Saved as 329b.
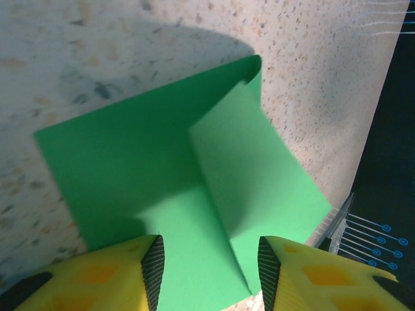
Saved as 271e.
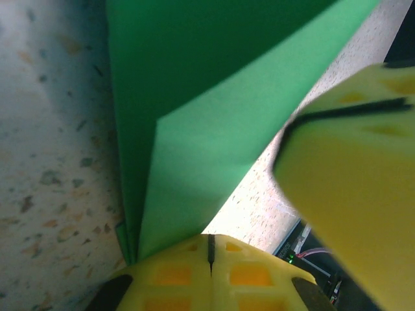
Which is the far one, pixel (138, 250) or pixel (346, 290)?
Pixel (346, 290), by depth.

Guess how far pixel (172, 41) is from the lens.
Its depth is about 0.035 m.

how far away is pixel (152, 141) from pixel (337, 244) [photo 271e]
About 0.038 m apart.

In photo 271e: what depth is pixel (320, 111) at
Around 0.048 m.

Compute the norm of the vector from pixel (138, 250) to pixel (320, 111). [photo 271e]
~0.054 m

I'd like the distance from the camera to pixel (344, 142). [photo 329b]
About 0.341 m.

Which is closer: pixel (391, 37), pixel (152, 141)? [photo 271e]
pixel (152, 141)

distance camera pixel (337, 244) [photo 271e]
About 0.045 m from the camera.

